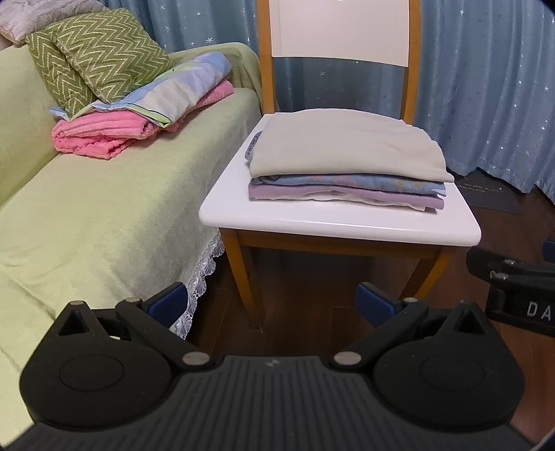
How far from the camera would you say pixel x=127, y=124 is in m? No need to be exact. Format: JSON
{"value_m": 0.46}

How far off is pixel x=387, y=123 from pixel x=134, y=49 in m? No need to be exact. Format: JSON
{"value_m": 0.72}

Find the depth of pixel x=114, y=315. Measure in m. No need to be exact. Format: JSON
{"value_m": 0.08}

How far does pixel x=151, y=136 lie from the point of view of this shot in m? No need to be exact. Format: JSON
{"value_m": 0.53}

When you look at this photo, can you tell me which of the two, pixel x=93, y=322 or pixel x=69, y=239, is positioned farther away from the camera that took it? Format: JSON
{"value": "pixel x=69, y=239"}

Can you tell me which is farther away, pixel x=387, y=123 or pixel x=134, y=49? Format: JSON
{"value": "pixel x=134, y=49"}

